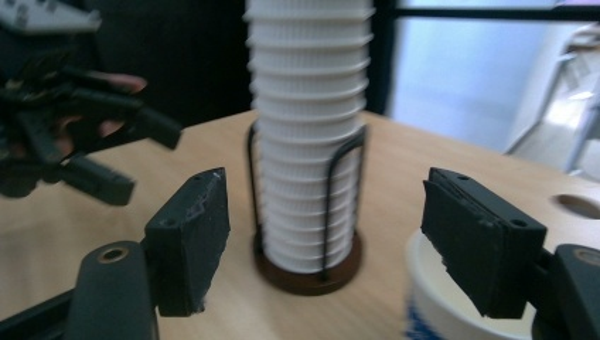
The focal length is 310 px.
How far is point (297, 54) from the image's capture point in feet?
0.59

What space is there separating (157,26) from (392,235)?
1.20 m

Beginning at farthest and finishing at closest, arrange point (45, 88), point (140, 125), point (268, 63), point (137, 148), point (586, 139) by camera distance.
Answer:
point (586, 139), point (137, 148), point (140, 125), point (45, 88), point (268, 63)

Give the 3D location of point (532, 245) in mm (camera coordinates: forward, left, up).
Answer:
(67, -51, -17)

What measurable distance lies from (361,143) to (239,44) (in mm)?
1326

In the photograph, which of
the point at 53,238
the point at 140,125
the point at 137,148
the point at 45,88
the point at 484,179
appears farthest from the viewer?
the point at 137,148

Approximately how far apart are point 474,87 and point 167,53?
150.8cm

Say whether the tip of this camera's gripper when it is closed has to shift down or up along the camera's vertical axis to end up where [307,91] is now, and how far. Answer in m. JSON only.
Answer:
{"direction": "up", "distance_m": 0.054}

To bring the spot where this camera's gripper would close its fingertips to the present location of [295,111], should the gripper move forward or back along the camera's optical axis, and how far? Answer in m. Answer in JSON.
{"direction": "forward", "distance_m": 0.082}

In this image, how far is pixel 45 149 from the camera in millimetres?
188

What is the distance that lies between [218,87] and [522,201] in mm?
1268

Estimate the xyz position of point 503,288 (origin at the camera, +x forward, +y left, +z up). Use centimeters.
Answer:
(7.0, -4.7, -2.7)

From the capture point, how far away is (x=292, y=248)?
0.25 meters

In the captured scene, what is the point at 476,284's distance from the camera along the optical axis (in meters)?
0.08

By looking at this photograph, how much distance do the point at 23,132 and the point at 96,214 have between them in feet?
0.59

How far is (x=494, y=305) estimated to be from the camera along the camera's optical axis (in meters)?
0.07

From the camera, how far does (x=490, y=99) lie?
5.212 ft

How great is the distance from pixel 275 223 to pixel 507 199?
299 millimetres

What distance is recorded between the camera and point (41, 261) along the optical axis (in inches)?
11.61

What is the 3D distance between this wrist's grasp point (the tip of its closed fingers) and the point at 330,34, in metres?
0.10

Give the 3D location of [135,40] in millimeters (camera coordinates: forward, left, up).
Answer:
(1116, 600, 472)

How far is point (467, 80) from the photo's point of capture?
1.63 metres

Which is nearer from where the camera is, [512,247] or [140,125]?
[512,247]

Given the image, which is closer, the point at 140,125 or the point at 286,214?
the point at 286,214

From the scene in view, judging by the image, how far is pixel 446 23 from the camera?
63.22 inches

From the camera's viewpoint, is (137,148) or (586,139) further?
(586,139)

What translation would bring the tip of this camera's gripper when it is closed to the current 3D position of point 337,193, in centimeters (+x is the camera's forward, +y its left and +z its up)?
(11.3, -1.9, -1.1)
